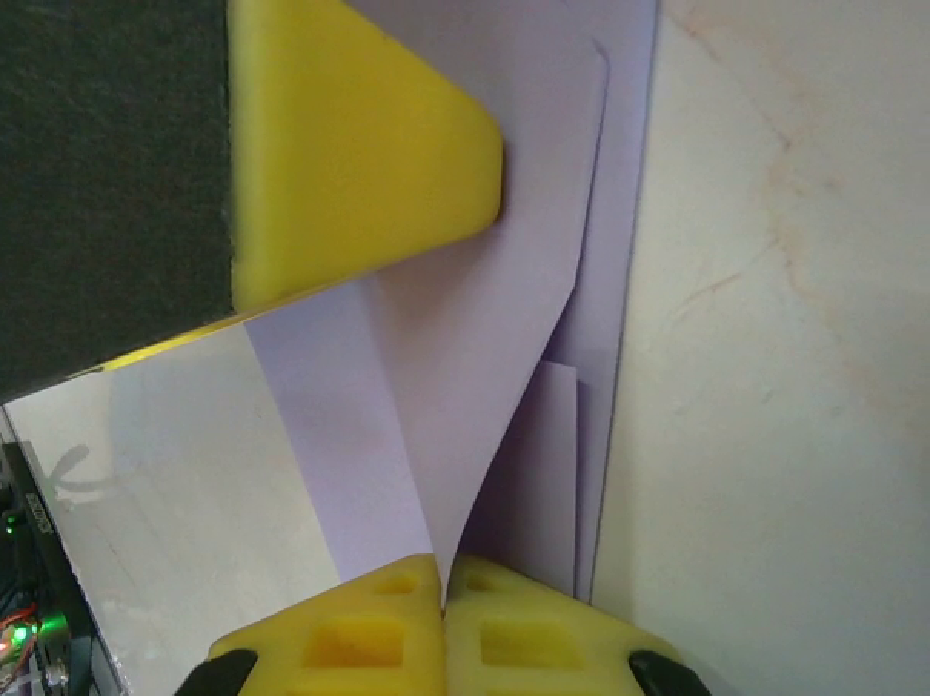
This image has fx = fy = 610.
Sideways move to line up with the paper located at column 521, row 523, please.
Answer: 1.1 centimeters right
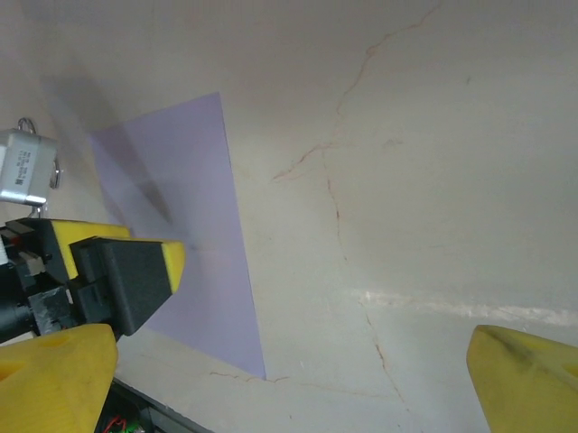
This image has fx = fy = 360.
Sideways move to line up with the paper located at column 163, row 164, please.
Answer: 9.6 centimeters left
